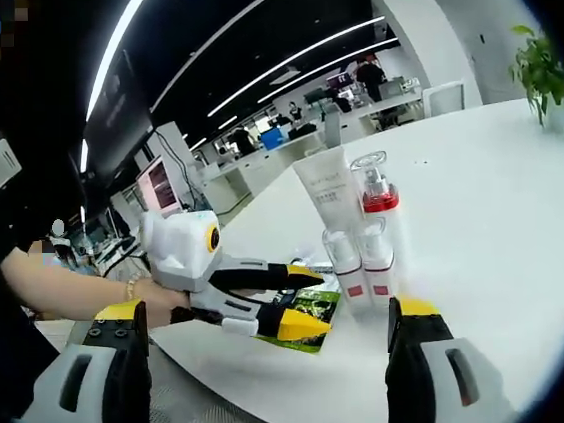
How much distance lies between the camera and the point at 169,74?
8.401ft

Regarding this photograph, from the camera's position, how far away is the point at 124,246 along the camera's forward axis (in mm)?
736

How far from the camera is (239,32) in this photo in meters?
2.404

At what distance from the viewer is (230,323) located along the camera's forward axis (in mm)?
164

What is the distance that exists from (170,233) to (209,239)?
3.8 cm

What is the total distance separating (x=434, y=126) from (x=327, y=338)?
90.1 cm

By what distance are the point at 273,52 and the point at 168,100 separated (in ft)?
7.932

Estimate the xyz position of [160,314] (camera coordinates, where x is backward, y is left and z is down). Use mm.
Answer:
(-186, 132, 115)

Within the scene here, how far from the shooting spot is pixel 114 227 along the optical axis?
3.651 ft

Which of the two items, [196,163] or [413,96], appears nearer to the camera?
[413,96]

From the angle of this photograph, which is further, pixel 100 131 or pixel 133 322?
pixel 100 131

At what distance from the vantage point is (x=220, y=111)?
5.076 meters

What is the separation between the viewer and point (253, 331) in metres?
0.164

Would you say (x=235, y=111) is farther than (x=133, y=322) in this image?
Yes

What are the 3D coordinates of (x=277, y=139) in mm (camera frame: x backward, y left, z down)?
(-2909, 55, -1029)

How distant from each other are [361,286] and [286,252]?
253mm

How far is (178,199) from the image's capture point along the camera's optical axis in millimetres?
718

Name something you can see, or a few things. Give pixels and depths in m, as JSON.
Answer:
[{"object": "pump bottle", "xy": [379, 204], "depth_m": 0.190}, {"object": "green sachet", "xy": [311, 345], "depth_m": 0.218}]
